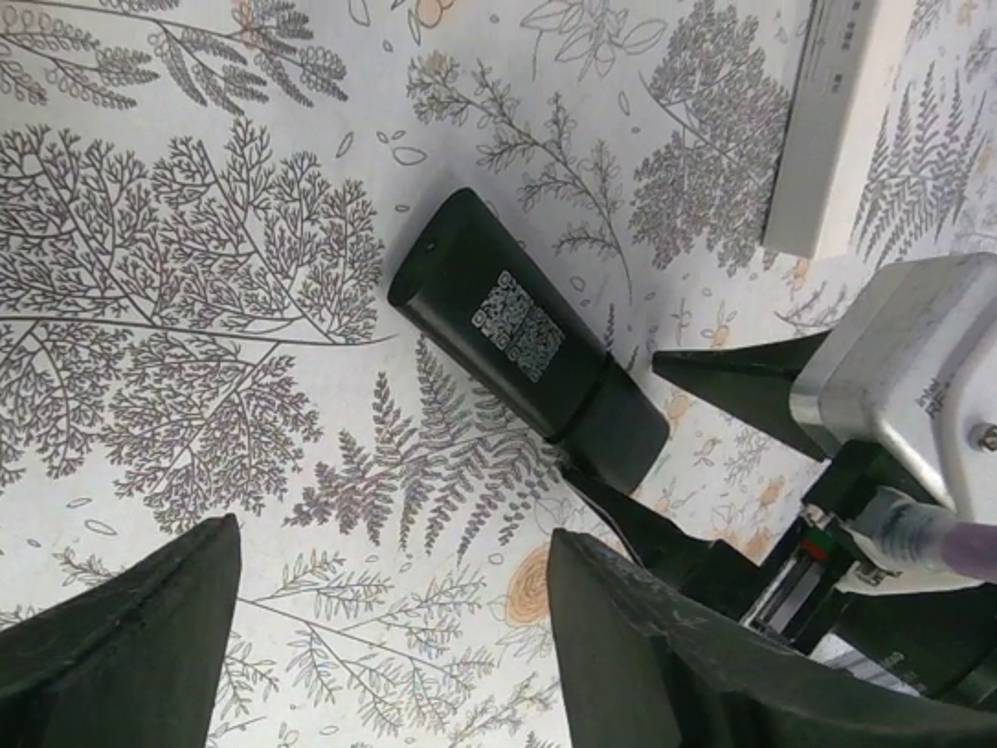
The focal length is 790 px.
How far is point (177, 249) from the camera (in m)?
0.188
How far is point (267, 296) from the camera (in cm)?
20.7
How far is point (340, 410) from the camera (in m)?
0.236
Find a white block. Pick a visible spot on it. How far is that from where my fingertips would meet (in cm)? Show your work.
Where the fingertips would meet: at (398, 549), depth: about 14.9 cm
White block: at (856, 35), depth: about 28.6 cm
Ahead = object depth - fingertip depth = 28.6 - 14.9 = 13.7 cm
Right of the fingertips: about 16.6 cm
Down from the fingertips: about -17.0 cm
Total distance = sqrt(ahead^2 + right^2 + down^2) = sqrt(13.7^2 + 16.6^2 + (-17.0)^2) = 27.4 cm
